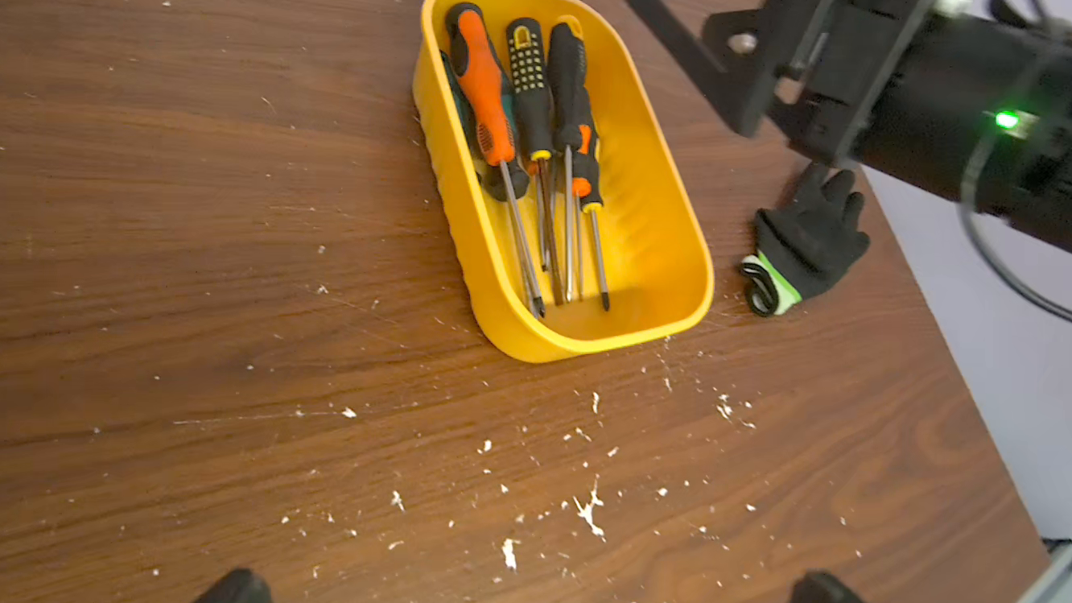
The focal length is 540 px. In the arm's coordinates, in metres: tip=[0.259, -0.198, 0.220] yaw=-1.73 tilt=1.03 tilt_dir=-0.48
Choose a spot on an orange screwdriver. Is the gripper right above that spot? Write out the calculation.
Orange screwdriver: pixel (476, 66)
Going straight down, the gripper lands at: (323, 580)
Offset right in the image ≈ 0.042 m
Offset up in the image ≈ 0.275 m
Image right, in the arm's axes = (cos(yaw), sin(yaw)) = (cos(-1.73), sin(-1.73)) = (-0.159, -0.987)
Image up, in the arm's axes = (-sin(yaw), cos(yaw)) = (0.987, -0.159)
Move = offset right · image right + offset up · image up = 0.042 · (-0.159, -0.987) + 0.275 · (0.987, -0.159) = (0.265, -0.085) m
Target = tip + move = (0.259, -0.198) + (0.265, -0.085) = (0.524, -0.283) m
Length of the move = √(0.265² + (-0.085)²) = 0.278 m
Lined up (within 0.02 m)? 0.278 ≥ 0.02, so no
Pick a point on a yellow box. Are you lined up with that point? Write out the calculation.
Yellow box: pixel (653, 241)
Going straight down, the gripper lands at: (323, 580)
Offset right in the image ≈ 0.195 m
Offset up in the image ≈ 0.204 m
Image right, in the arm's axes = (cos(yaw), sin(yaw)) = (cos(-1.73), sin(-1.73)) = (-0.159, -0.987)
Image up, in the arm's axes = (-sin(yaw), cos(yaw)) = (0.987, -0.159)
Move = offset right · image right + offset up · image up = 0.195 · (-0.159, -0.987) + 0.204 · (0.987, -0.159) = (0.170, -0.225) m
Target = tip + move = (0.259, -0.198) + (0.170, -0.225) = (0.429, -0.423) m
Length of the move = √(0.170² + (-0.225)²) = 0.282 m
Lined up (within 0.02 m)? 0.282 ≥ 0.02, so no
